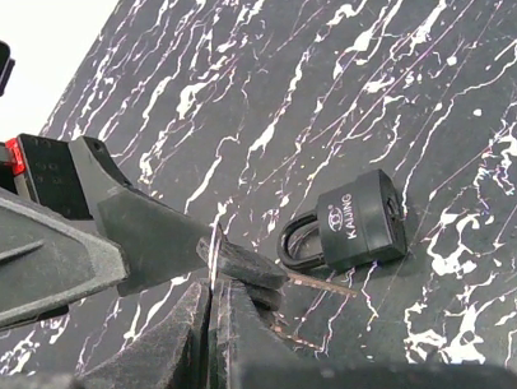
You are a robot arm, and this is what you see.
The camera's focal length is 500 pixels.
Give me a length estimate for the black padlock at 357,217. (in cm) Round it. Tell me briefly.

At its longest, the black padlock at 357,217 measures roughly 9 cm.

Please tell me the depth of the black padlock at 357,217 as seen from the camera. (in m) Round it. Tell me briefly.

From the lens, the black padlock at 357,217 is about 0.31 m away.

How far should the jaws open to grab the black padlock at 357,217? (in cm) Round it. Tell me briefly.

Edge to edge, the black padlock at 357,217 spans 5 cm.

